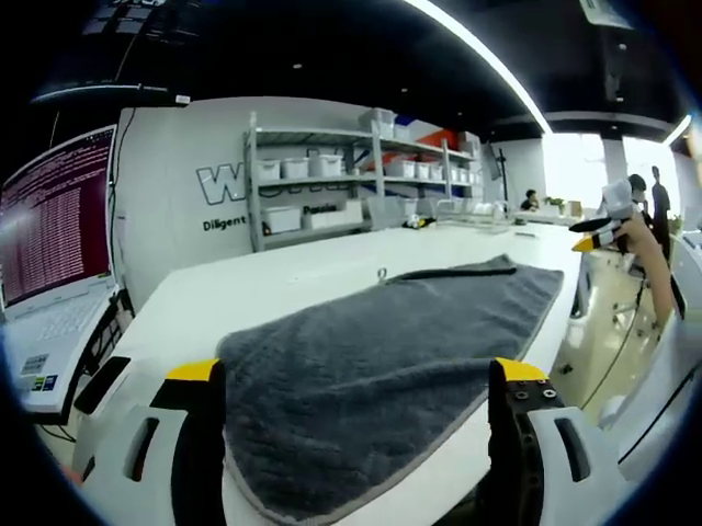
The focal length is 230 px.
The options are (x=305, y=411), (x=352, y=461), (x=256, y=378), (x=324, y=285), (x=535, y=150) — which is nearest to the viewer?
(x=352, y=461)

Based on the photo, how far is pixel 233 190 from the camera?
237.9 centimetres

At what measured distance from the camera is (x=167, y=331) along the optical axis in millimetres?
332

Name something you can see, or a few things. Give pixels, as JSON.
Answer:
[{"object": "laptop", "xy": [55, 263]}]

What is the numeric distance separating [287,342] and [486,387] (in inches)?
10.17

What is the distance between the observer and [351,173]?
2.943 m

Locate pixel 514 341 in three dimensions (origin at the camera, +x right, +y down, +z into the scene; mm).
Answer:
(208, 104, 238)

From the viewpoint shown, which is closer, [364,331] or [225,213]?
[364,331]

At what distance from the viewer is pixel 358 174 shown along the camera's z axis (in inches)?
110.28

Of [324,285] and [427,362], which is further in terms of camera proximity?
[324,285]

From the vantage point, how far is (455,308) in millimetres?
358

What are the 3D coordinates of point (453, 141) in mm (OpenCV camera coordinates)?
(2224, -2724, 4445)

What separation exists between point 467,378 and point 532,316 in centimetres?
18.9

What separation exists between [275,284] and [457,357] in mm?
488

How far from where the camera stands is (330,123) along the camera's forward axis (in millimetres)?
2909

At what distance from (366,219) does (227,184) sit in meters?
1.792

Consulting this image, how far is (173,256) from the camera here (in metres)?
2.048

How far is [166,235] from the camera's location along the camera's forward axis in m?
1.946
